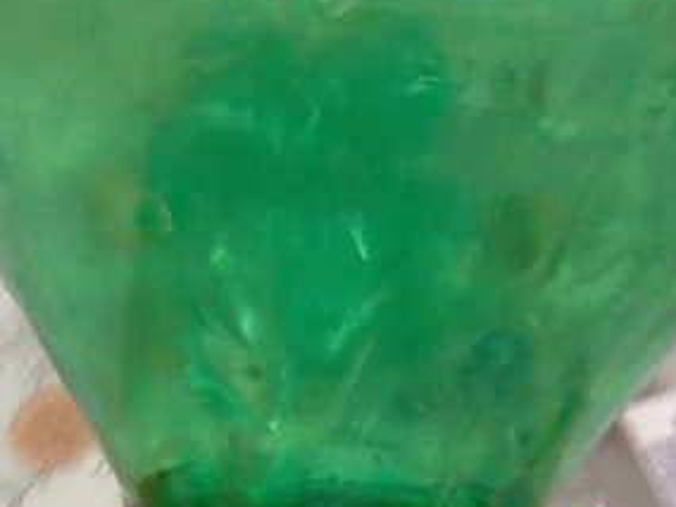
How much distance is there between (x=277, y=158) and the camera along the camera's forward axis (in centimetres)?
4.2

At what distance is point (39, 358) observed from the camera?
1.056ft

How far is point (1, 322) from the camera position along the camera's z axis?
326 mm

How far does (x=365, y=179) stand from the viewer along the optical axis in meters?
0.04

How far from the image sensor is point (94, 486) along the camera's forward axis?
0.975 feet

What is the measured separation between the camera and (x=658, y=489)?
0.956 ft

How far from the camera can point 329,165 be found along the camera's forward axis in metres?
0.04
